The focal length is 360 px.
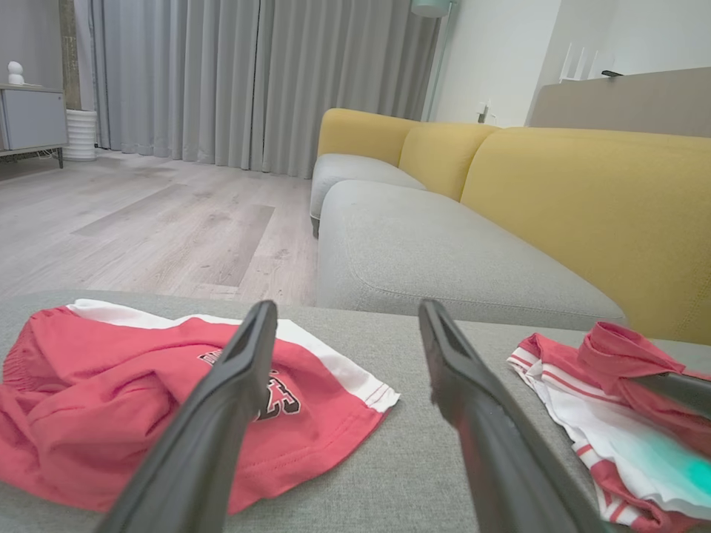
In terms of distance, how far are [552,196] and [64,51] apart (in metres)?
3.179

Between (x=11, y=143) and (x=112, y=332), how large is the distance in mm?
2427

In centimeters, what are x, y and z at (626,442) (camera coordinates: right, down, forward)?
(18.0, 11.7, 23.2)

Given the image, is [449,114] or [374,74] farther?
[374,74]

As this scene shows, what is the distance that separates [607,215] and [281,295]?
3.041ft

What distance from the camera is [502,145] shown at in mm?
1369

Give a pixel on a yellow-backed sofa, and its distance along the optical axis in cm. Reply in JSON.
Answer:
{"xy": [612, 206], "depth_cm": 82.3}

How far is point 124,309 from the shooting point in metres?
0.292

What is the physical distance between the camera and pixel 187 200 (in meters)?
2.099

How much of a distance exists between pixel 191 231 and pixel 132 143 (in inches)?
88.31

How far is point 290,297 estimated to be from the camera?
1200 mm

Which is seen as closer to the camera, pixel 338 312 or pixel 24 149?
pixel 338 312

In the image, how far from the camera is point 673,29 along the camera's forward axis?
1325mm

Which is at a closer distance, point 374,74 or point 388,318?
point 388,318

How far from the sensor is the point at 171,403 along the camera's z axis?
0.526ft

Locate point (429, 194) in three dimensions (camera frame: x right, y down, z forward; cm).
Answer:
(29.4, -28.6, 146.6)

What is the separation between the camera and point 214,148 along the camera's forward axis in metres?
3.356

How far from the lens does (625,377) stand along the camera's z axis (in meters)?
0.253
